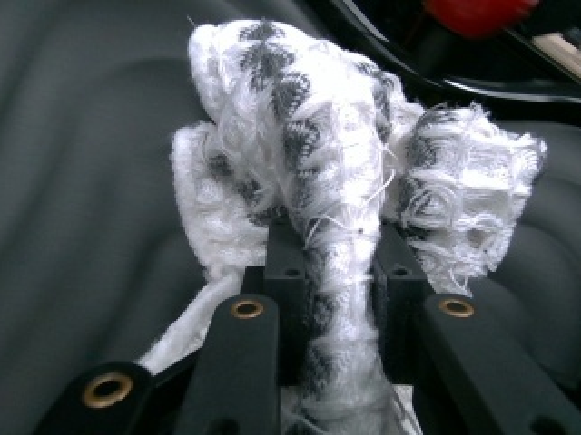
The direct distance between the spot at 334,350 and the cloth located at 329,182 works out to 3 centimetres.
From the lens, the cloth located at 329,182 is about 8 centimetres away.
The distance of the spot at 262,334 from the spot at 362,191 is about 4 centimetres.
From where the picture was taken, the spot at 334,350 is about 8 centimetres away.
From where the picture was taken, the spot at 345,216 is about 8 centimetres away.
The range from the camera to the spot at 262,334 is 7 centimetres.
